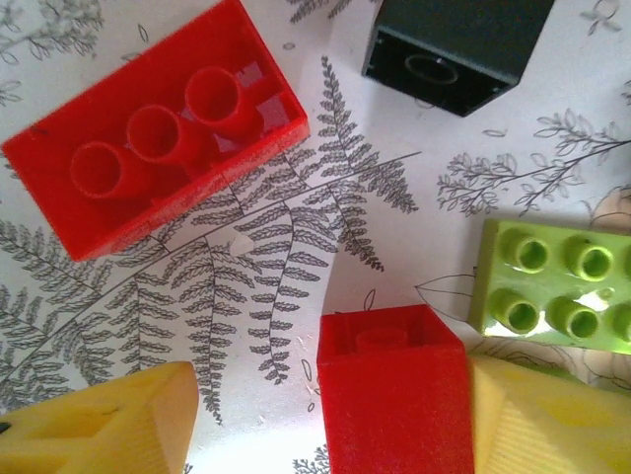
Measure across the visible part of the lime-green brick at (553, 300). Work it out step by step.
True span ≈ 3.1 cm
Edge pixels: (548, 343), (564, 227)
Apparent span = √((564 − 548)² + (343 − 227)²) = 117 px
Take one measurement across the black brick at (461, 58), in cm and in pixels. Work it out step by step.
True span ≈ 3.6 cm
Edge pixels: (366, 58), (529, 58)
Apparent span = 529 − 366 = 163 px
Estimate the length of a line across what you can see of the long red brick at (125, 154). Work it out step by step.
True span ≈ 6.3 cm
Edge pixels: (40, 207), (275, 62)
Apparent span = √((275 − 40)² + (207 − 62)²) = 276 px
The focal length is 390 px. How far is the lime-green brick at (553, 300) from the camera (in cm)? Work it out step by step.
Distance from the camera = focal length × true span ÷ apparent span = 390 × 3.1 ÷ 117 = 10.3 cm
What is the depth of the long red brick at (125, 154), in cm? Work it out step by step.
Distance from the camera = focal length × true span ÷ apparent span = 390 × 6.3 ÷ 276 = 8.9 cm
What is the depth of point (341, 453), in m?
0.083
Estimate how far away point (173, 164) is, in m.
0.092
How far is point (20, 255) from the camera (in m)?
0.113
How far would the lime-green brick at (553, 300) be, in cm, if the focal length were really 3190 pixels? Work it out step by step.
Distance from the camera = focal length × true span ÷ apparent span = 3190 × 3.1 ÷ 117 = 84.5 cm
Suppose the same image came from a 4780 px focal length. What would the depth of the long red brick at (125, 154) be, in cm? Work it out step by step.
Distance from the camera = focal length × true span ÷ apparent span = 4780 × 6.3 ÷ 276 = 109.1 cm
